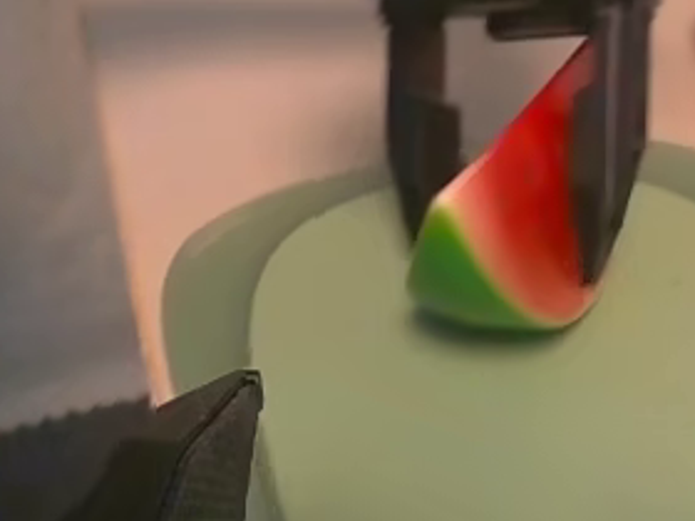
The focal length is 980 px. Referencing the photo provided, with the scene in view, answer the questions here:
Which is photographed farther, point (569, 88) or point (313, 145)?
point (313, 145)

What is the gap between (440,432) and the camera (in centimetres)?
25.1

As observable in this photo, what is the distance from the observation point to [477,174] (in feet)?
0.85

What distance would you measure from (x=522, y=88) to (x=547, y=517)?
227 mm

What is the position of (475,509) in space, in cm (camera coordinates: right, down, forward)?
(3.1, 6.0, 22.9)

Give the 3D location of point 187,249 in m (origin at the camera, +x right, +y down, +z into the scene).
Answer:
(-0.050, -0.003, 0.323)

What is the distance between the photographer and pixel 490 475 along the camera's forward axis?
23.8 centimetres

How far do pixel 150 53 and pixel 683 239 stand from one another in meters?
0.25

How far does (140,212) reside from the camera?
1.125ft

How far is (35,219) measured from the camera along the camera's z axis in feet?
3.59

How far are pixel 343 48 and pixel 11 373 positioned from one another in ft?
2.83

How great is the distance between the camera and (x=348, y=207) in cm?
33.5

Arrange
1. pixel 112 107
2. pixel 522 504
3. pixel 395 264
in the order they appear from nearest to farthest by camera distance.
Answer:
pixel 522 504 < pixel 395 264 < pixel 112 107

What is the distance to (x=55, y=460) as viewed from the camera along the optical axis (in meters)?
1.16

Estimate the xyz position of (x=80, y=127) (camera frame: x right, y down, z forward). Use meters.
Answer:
(-0.269, -0.134, 1.052)

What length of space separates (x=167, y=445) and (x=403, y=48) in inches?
8.73

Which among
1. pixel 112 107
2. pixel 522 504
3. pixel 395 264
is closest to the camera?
pixel 522 504

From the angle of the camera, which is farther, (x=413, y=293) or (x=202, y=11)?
(x=202, y=11)

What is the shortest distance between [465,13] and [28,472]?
3.255 feet

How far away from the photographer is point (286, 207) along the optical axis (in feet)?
1.11

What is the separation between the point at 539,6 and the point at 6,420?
1.07 metres

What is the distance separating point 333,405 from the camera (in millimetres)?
261
